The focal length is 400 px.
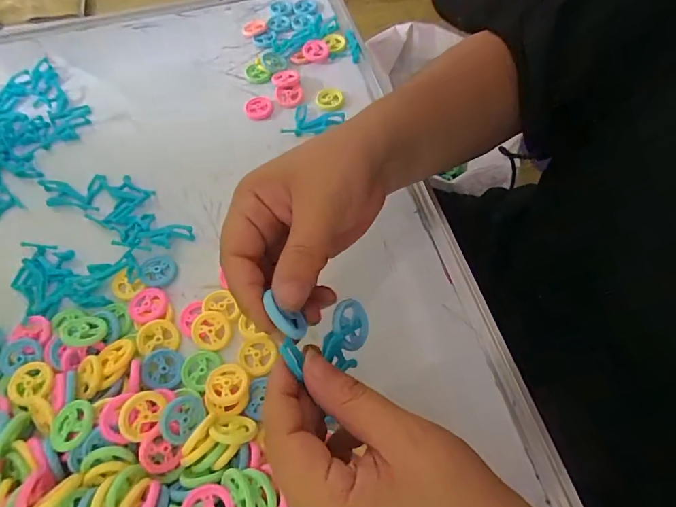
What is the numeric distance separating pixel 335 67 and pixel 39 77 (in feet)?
1.085

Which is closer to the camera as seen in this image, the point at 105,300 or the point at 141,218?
the point at 105,300

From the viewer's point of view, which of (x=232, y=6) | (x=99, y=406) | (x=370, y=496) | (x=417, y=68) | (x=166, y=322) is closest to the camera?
(x=370, y=496)

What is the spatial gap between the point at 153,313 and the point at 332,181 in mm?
192

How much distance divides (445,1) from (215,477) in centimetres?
164.0

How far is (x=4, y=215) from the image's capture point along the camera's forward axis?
0.372 metres

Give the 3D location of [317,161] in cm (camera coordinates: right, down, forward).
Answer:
(-1.1, -5.3, 22.9)

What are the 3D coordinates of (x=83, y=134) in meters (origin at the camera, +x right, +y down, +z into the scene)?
(-0.269, -0.126, 0.423)

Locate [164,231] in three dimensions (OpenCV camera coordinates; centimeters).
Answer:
(-15.1, -1.9, 34.8)

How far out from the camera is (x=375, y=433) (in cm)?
17.6

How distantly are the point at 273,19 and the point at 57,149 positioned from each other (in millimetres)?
288

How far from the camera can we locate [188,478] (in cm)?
24.6

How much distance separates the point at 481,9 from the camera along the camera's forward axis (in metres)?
1.476

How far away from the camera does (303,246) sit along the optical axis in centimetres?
20.1

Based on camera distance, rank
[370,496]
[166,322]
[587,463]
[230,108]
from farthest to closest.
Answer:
[230,108] → [587,463] → [166,322] → [370,496]

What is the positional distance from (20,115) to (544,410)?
61.9 centimetres

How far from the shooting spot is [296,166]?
22.5cm

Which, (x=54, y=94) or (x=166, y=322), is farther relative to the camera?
(x=54, y=94)

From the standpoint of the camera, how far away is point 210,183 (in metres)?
0.386

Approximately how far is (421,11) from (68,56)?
128.5 cm

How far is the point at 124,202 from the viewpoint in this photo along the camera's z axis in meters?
0.366

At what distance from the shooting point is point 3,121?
422mm

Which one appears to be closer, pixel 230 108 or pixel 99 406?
pixel 99 406
